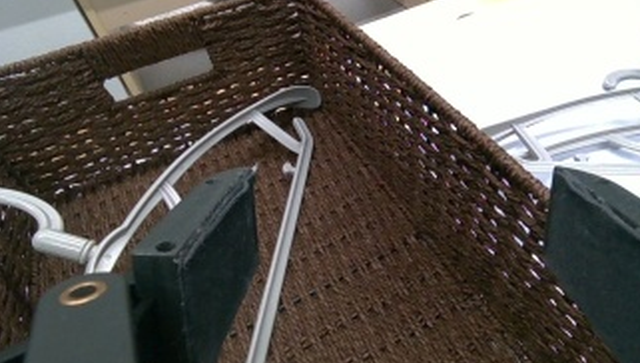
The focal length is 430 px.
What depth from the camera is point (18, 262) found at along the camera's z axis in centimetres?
30.7

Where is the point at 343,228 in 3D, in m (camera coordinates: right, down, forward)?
(0.018, 0.033, 0.307)

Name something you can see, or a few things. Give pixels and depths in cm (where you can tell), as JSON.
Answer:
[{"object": "hanger", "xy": [288, 224]}, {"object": "basket wall", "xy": [413, 190], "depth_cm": 28.1}]

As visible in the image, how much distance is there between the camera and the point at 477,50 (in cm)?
44.8

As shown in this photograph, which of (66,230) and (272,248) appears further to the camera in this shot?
(66,230)

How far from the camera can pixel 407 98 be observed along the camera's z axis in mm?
239

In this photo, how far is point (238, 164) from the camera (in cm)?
37.1

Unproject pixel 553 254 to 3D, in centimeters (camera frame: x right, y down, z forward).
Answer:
(5.5, 1.7, 9.9)

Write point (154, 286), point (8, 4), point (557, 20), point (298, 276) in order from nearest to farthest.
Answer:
point (154, 286) < point (298, 276) < point (557, 20) < point (8, 4)

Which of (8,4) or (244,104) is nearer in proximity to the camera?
(244,104)

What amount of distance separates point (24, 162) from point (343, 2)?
1.809 m

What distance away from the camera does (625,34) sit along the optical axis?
430 millimetres

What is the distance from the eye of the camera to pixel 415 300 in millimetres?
262

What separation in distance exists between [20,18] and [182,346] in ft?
4.625

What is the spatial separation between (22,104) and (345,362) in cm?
28.1

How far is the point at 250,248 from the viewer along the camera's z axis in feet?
0.318

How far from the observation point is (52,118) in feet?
1.095
